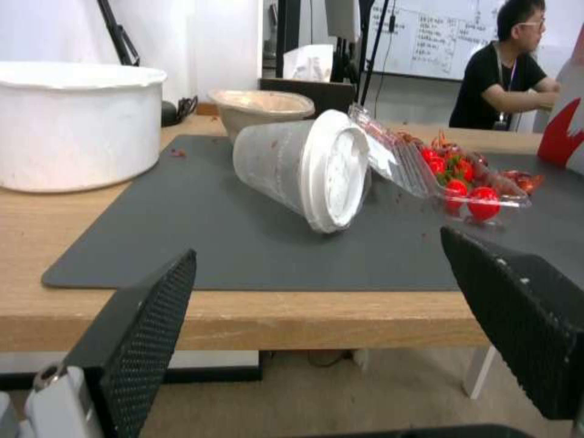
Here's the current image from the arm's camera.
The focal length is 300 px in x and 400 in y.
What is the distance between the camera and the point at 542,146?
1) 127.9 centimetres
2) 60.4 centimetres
2
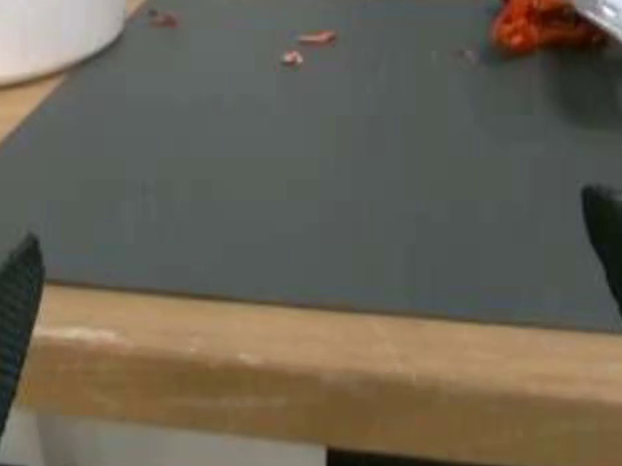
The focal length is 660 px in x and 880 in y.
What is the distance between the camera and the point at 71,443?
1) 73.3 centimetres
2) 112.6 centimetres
2
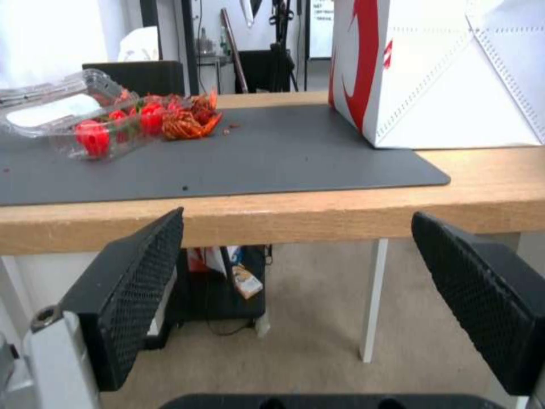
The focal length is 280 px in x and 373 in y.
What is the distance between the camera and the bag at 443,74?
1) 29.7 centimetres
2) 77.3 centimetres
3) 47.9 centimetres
1
